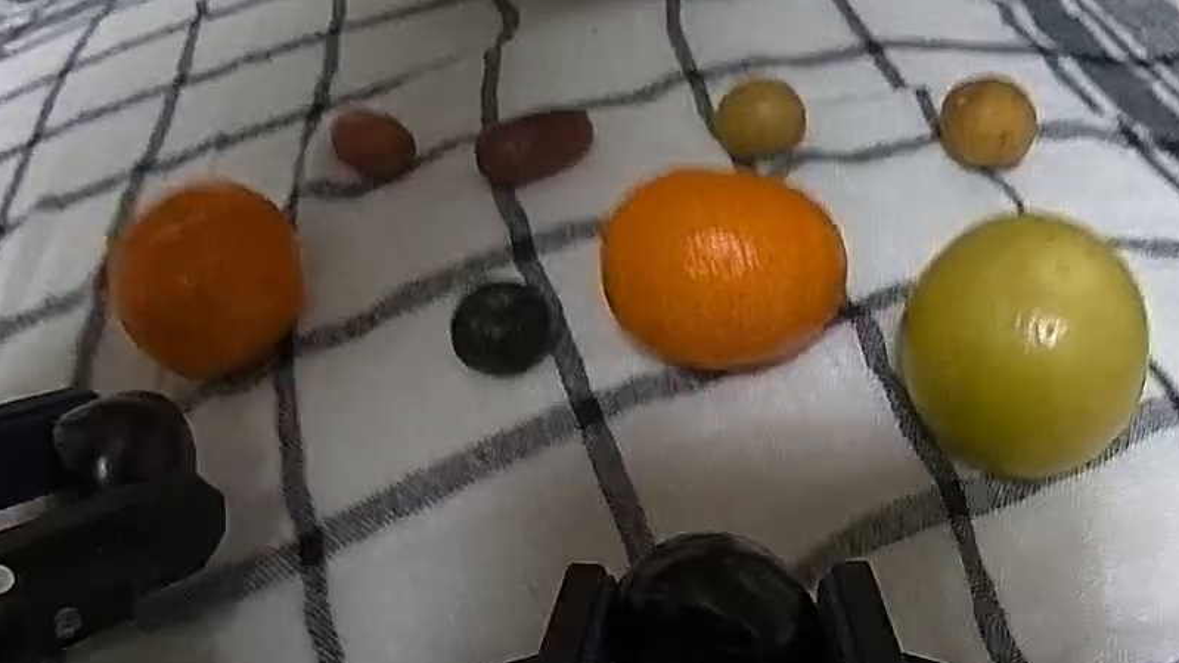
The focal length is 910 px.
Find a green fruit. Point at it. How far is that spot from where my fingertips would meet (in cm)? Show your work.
Where the fingertips would meet: at (725, 593), depth ≈ 12.9 cm
Green fruit: at (1027, 316), depth ≈ 14.7 cm
Ahead = object depth − fingertip depth = 14.7 − 12.9 = 1.8 cm
Right of the fingertips ≈ 5.1 cm
Down from the fingertips ≈ -4.1 cm
Straight-line distance = √(ahead² + right² + down²) = √(1.8² + 5.1² + (-4.1)²) = 6.8 cm
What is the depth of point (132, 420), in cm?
12.8
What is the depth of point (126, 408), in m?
0.129
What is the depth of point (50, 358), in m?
0.185
